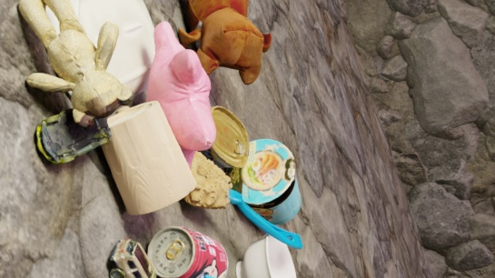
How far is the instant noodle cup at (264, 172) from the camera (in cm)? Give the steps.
Edges: (273, 139), (273, 223)
True size across the line of sight ≈ 13.2 cm
Apparent size = 223 − 139 = 84 px
Focal length ≈ 830 px
Distance from the camera = focal length × true size / apparent size = 830 × 13.2 / 84 = 130.4 cm
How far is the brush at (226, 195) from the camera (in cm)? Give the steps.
Edges: (193, 157), (301, 248)
True size across the line of sight ≈ 19.2 cm
Apparent size = √((301 − 193)² + (248 − 157)²) = 141 px
Distance from the camera = focal length × true size / apparent size = 830 × 19.2 / 141 = 113.0 cm
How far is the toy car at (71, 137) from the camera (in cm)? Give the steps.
Edges: (36, 149), (106, 119)
True size across the line of sight ≈ 7.7 cm
Apparent size = √((106 − 36)² + (149 − 119)²) = 76 px
Distance from the camera = focal length × true size / apparent size = 830 × 7.7 / 76 = 84.1 cm
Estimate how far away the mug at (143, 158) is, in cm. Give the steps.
Edges: (121, 107), (166, 207)
True size across the line of sight ≈ 12.5 cm
Apparent size = √((166 − 121)² + (207 − 107)²) = 110 px
Distance from the camera = focal length × true size / apparent size = 830 × 12.5 / 110 = 94.3 cm
